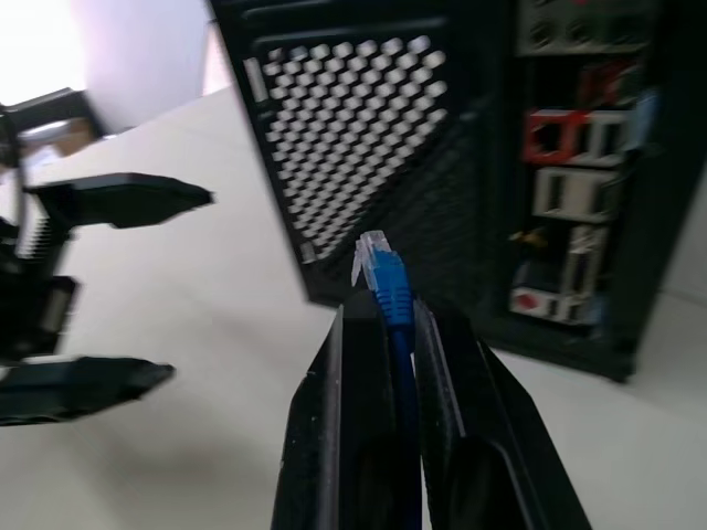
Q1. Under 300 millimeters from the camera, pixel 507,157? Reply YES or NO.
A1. YES

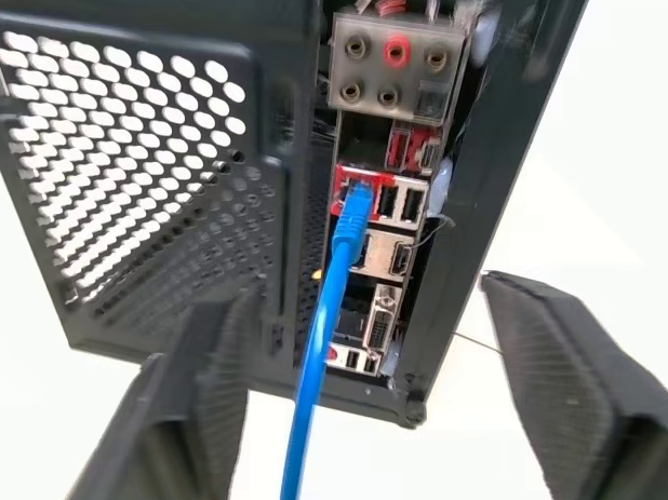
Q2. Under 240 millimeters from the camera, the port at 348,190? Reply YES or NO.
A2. YES

